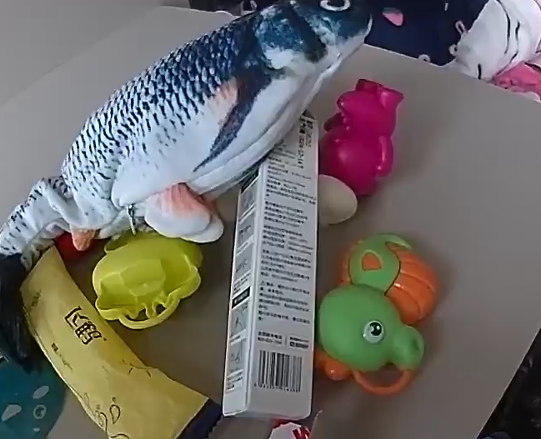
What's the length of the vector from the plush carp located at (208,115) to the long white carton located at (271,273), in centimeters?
7 centimeters
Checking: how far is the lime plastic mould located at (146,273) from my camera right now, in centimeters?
23 centimeters
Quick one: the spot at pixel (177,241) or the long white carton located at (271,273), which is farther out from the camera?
the spot at pixel (177,241)
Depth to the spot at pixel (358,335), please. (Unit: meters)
0.19 meters
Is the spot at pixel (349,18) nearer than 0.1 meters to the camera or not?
no
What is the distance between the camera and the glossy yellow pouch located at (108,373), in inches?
8 inches
